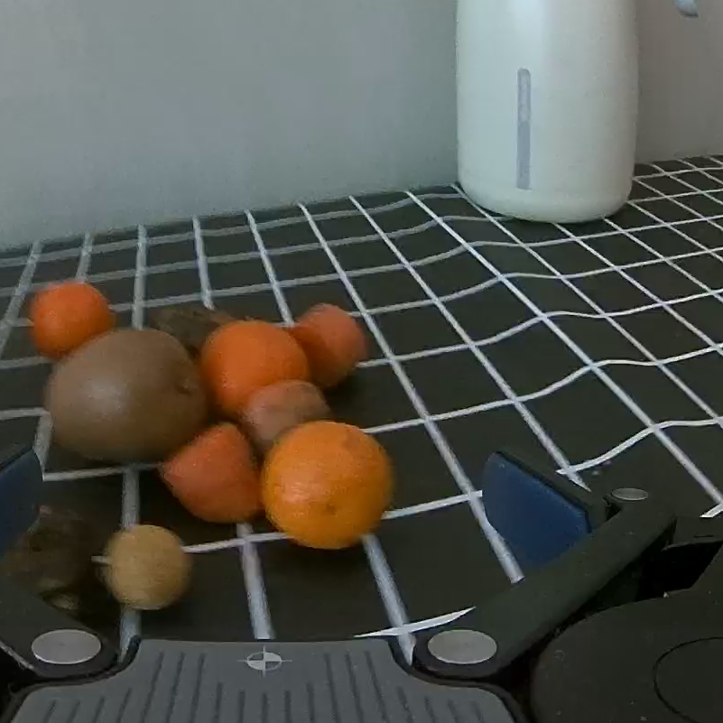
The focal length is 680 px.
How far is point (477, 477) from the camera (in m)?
0.224
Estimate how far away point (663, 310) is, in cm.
30.5
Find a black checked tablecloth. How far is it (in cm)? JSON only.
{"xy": [582, 317], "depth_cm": 30.5}
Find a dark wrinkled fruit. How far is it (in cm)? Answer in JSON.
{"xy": [54, 556], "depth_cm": 17.5}
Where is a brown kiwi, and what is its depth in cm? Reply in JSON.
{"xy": [126, 395], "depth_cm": 22.2}
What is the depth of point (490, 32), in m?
0.385
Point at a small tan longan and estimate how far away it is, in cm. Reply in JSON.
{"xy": [146, 567], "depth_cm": 17.8}
